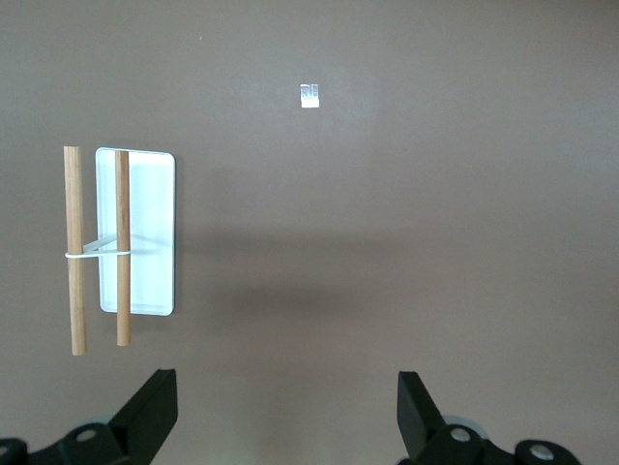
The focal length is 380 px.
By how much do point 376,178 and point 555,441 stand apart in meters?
0.554

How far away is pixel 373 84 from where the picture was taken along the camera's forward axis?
0.511 meters

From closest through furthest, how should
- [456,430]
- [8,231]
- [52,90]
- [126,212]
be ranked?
[456,430], [126,212], [52,90], [8,231]

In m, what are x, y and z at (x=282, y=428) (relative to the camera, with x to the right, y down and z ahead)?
(-0.049, 0.316, 0.615)

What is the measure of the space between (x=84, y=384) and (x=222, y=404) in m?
0.219

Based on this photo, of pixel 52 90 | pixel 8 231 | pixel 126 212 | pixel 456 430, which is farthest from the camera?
pixel 8 231

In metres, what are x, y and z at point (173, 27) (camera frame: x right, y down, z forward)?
(-0.182, -0.274, 0.487)

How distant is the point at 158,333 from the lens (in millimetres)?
573

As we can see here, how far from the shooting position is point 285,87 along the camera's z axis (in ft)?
1.666

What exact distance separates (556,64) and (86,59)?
637 millimetres

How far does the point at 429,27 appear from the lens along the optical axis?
49.9 centimetres

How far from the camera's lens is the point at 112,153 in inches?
20.12

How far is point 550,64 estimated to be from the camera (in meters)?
0.514

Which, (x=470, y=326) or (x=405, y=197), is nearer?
(x=405, y=197)

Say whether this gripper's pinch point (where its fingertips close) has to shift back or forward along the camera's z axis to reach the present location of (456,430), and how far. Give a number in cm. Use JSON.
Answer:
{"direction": "back", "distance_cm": 6.0}

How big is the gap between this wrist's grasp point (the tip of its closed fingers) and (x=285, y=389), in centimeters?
47.5

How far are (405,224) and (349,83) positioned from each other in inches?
8.39

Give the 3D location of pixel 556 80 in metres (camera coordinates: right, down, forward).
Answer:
(0.341, -0.218, 0.519)

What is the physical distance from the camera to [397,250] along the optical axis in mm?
560

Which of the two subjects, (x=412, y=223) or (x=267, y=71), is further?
(x=412, y=223)

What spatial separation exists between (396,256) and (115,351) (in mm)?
455

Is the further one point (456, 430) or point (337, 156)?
point (337, 156)

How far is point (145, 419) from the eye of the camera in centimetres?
12.2

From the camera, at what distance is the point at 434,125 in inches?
20.68

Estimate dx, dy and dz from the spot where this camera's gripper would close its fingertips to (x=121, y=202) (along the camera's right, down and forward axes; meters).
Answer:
(-0.209, -0.101, 0.264)

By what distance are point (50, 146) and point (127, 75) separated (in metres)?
0.146

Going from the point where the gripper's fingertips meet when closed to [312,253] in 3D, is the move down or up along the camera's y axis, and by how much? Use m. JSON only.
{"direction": "up", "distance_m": 0.038}
